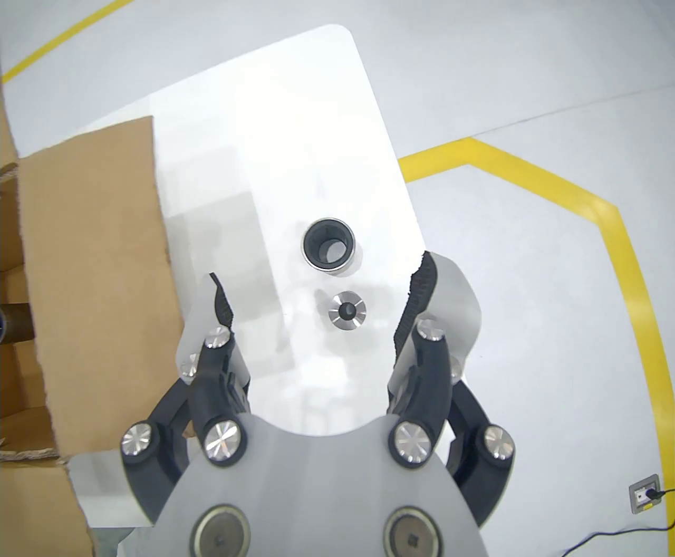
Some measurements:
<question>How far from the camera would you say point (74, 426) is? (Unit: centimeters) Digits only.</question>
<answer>16.0</answer>
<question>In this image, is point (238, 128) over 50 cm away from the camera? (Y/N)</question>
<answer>N</answer>
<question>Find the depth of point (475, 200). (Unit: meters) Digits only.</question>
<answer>0.856</answer>
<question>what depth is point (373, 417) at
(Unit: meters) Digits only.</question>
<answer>0.289</answer>
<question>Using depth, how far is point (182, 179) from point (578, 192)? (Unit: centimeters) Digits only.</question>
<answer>118.7</answer>
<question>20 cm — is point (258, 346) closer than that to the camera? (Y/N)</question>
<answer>N</answer>
